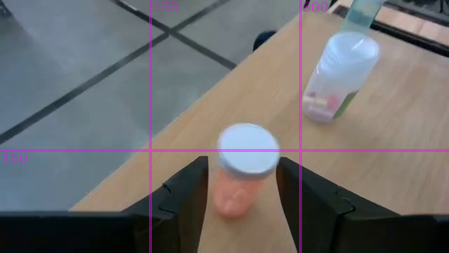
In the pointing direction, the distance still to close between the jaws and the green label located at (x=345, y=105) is 0.065 meters.
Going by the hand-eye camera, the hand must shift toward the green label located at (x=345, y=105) up.
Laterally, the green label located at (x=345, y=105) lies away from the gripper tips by 0.077 meters right.
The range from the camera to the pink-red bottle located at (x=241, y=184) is 0.100 meters.
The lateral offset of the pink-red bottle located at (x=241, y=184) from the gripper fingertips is 0.003 meters left.
